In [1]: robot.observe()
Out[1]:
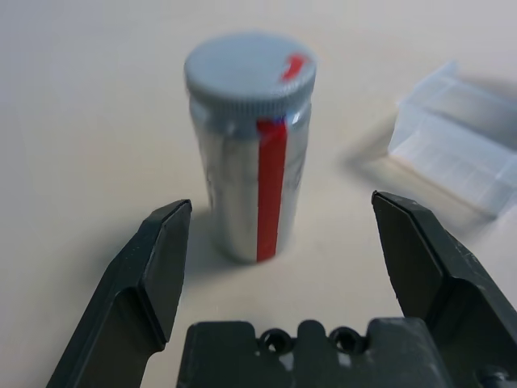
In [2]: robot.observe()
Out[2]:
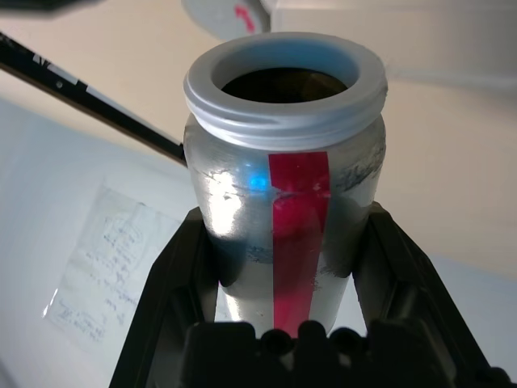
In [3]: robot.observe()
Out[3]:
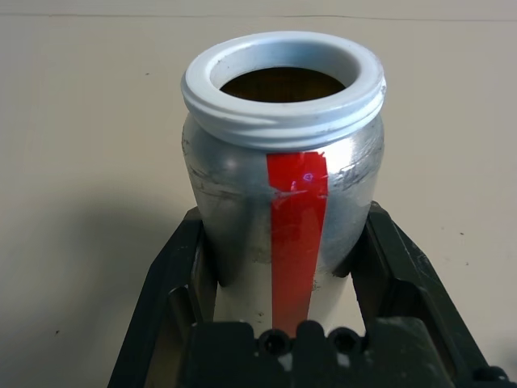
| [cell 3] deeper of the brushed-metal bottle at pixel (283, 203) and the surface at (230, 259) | the surface at (230, 259) |
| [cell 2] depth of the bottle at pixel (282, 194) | 6.8 cm |
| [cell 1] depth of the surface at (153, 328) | 8.8 cm |
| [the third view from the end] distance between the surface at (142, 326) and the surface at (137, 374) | 1.2 cm |
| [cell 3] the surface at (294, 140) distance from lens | 6.3 cm |
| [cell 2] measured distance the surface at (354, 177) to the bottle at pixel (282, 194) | 1.7 cm |
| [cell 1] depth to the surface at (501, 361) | 6.5 cm |
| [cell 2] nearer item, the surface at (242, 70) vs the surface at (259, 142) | the surface at (259, 142) |
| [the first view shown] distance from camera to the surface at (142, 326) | 8.7 cm |
